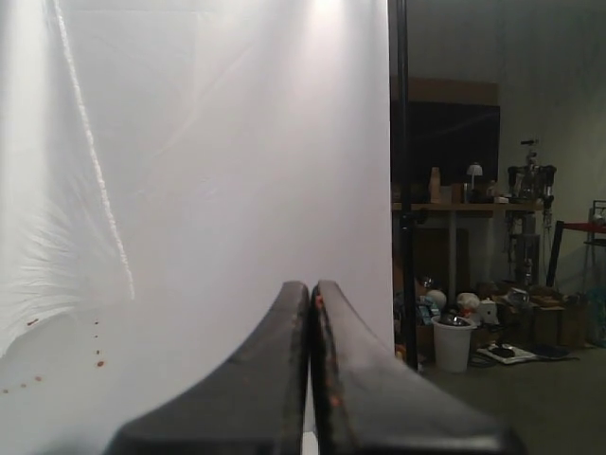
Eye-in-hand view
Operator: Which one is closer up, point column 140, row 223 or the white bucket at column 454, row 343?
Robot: Point column 140, row 223 is in front.
